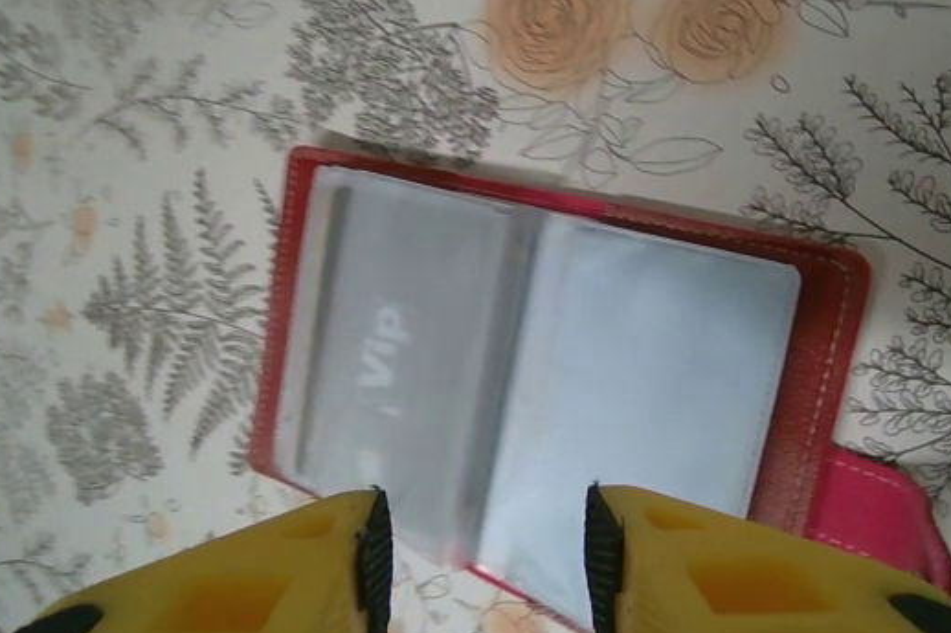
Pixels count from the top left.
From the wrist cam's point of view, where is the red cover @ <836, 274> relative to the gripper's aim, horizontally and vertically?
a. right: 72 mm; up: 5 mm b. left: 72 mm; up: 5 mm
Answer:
a
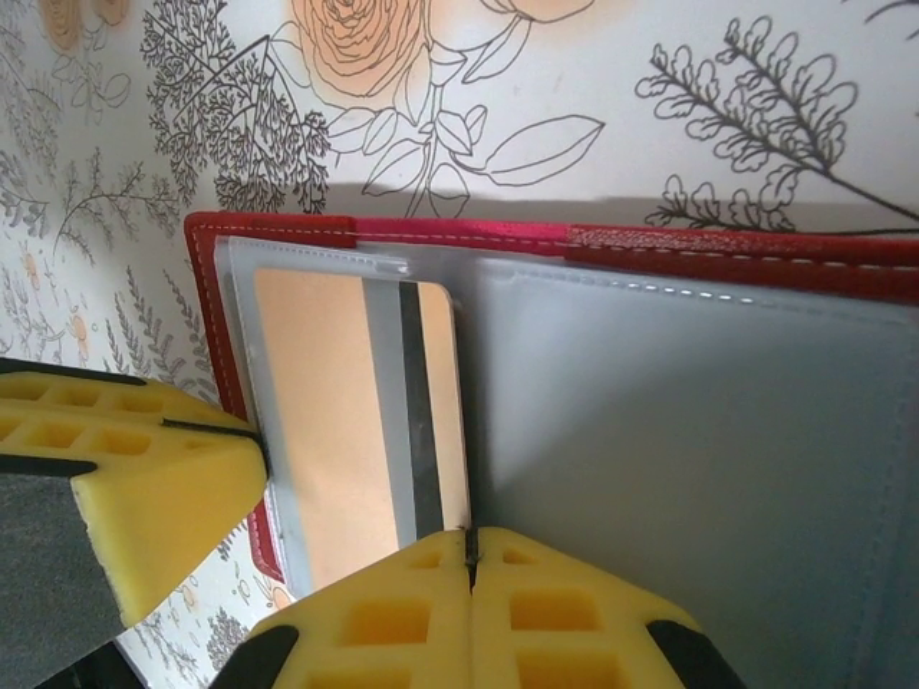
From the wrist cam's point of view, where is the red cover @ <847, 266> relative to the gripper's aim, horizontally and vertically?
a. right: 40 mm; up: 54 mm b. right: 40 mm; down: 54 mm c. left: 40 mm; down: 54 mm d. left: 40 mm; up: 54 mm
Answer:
a
